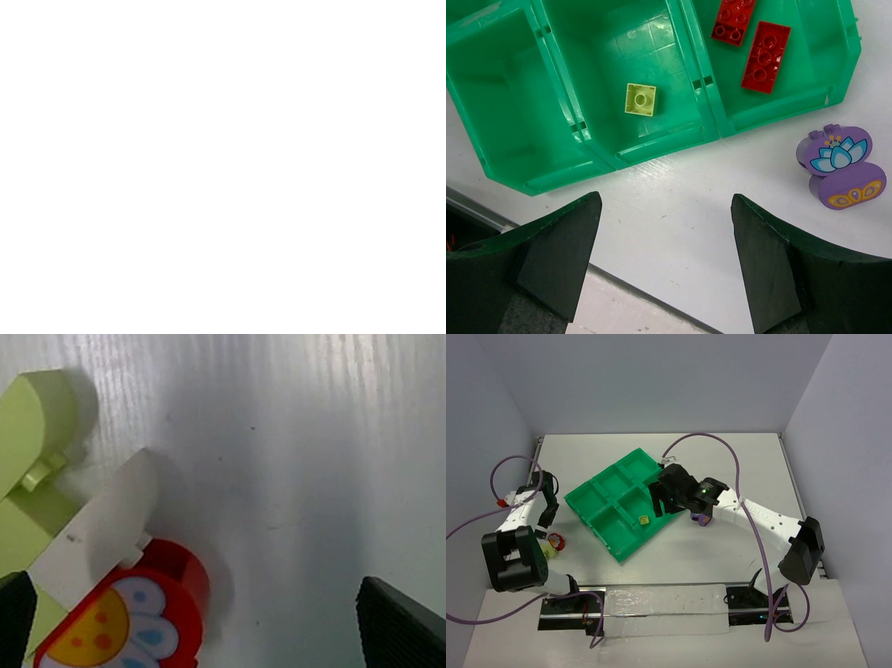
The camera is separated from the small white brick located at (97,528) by 17.8 centimeters.
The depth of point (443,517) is 20.2 centimeters.
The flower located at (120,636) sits 18.6 centimeters from the camera.
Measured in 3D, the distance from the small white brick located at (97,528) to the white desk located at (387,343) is 10.7 centimeters.
